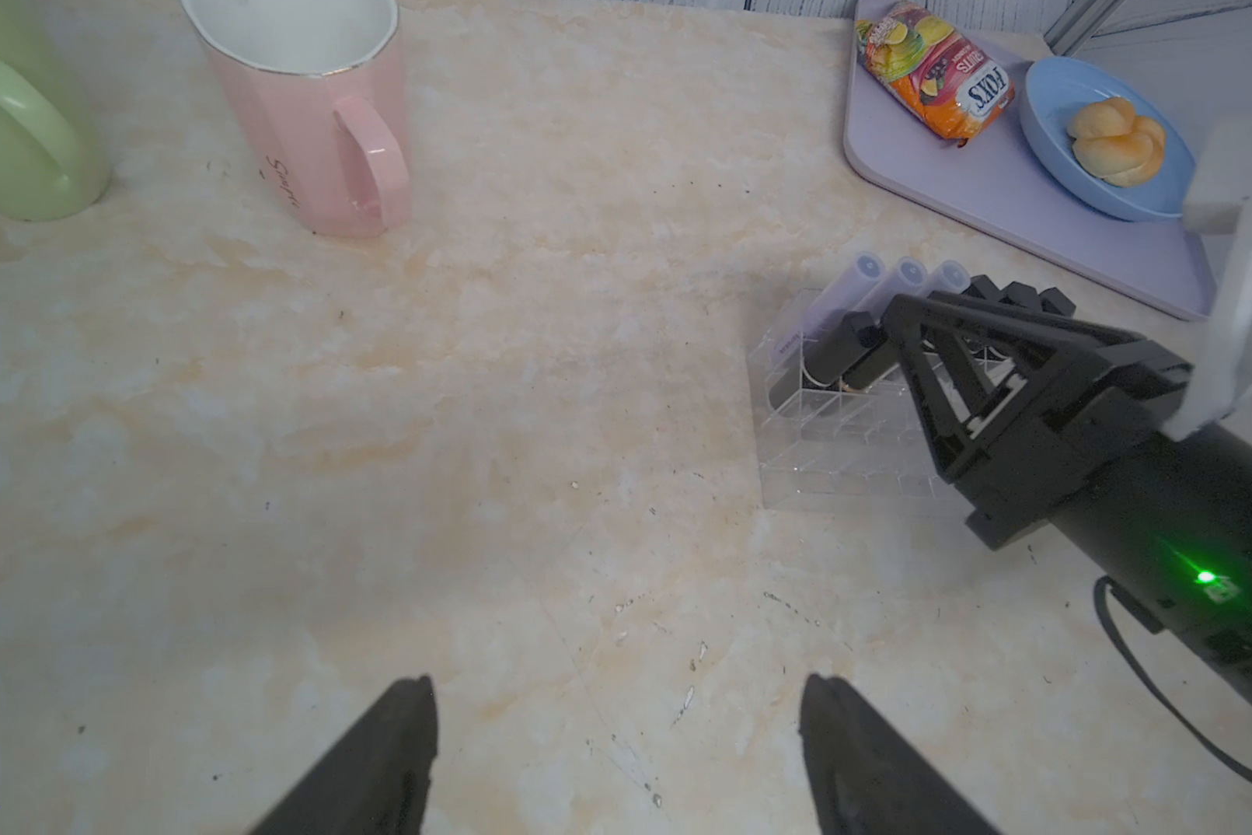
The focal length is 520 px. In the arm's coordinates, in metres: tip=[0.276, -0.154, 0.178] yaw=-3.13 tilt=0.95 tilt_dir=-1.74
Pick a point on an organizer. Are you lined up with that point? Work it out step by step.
Organizer: at (832, 459)
Where the gripper would land, going straight down: (517, 680)
Error right in the image: about 0.184 m
Error up in the image: about 0.112 m
Image right, in the arm's axes = (cos(yaw), sin(yaw)) = (cos(-3.13), sin(-3.13)) = (-1.000, -0.012)
Image up, in the arm's axes = (-sin(yaw), cos(yaw)) = (0.012, -1.000)
Move = error right * image right + error up * image up = 0.184 * (-1.000, -0.012) + 0.112 * (0.012, -1.000) = (-0.183, -0.114) m
Goal = tip + move = (0.276, -0.154) + (-0.183, -0.114) = (0.093, -0.268) m
Distance to move = sqrt((-0.183)^2 + (-0.114)^2) = 0.216 m
Lined up (within 0.02 m)? 0.216 >= 0.02, so no
